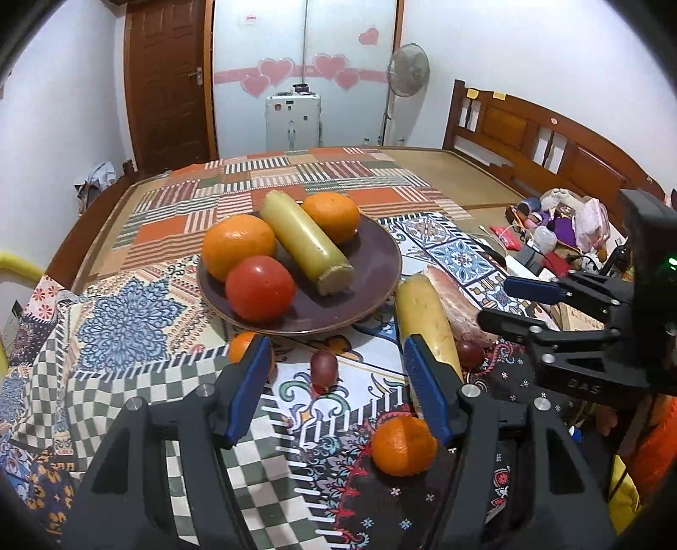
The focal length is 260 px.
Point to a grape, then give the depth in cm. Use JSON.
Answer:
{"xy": [323, 368], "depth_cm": 16.4}

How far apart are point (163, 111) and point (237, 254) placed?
2657 mm

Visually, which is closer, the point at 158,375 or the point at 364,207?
the point at 158,375

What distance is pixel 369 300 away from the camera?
0.671 feet

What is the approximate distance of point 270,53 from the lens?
1366 millimetres

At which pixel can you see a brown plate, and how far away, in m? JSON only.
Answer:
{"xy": [377, 270], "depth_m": 0.241}

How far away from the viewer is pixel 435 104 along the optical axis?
1506 millimetres

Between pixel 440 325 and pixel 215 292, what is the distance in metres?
0.180

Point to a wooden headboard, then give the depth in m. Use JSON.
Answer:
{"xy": [529, 134], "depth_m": 0.922}

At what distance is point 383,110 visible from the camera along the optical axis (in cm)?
195.1

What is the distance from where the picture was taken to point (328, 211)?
246 mm

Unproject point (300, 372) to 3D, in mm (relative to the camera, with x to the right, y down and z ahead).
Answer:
(-28, 71, 176)

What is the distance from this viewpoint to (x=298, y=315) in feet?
0.659

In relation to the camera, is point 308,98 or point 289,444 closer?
point 289,444

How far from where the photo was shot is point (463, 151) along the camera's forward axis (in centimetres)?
141.7

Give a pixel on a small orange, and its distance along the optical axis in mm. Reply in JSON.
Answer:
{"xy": [404, 444], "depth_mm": 110}

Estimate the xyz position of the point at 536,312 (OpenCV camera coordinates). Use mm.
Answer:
(217, 43, 225)

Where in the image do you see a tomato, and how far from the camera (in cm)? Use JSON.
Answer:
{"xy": [259, 288], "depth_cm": 16.8}

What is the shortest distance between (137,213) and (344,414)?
972 mm

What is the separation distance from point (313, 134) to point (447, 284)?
1662 mm

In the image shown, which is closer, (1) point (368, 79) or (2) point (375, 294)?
(2) point (375, 294)

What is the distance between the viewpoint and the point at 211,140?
1633 mm
